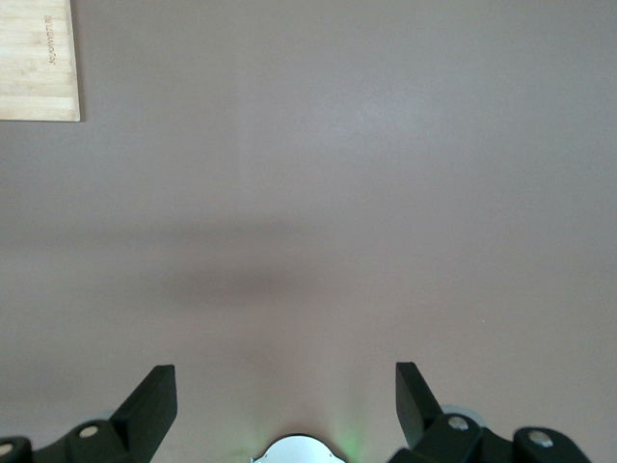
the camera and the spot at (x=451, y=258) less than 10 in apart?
No
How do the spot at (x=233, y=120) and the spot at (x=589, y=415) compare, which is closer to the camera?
spot at (x=233, y=120)
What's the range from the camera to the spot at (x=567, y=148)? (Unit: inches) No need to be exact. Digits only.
24
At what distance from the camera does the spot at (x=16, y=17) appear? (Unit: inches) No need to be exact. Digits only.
23
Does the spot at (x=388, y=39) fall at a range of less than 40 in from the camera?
Yes
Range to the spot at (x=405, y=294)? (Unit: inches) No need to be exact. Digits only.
26
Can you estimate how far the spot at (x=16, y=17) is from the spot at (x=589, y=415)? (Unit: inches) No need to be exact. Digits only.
48
